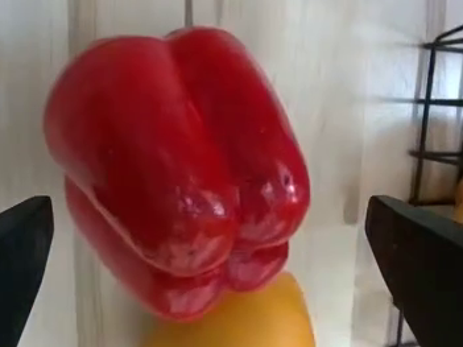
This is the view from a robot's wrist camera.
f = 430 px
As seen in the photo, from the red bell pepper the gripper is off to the right.
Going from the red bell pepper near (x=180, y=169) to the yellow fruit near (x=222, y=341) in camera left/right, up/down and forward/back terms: 1.3 centimeters right, 5.5 centimeters down and 3.9 centimeters forward.
